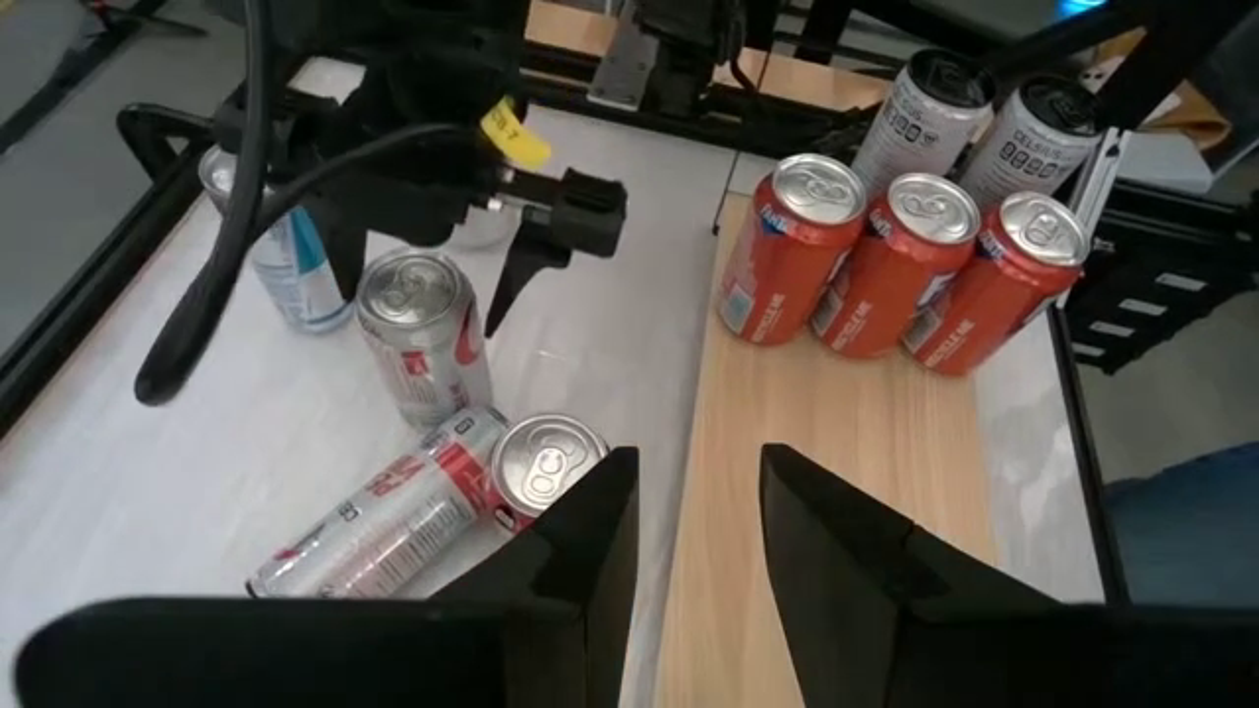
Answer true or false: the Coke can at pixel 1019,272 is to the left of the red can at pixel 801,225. False.
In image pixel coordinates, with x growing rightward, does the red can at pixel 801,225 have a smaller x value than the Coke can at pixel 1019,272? Yes.
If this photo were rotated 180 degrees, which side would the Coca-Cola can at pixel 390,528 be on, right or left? Right.
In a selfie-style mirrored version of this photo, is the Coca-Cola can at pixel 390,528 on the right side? Yes.
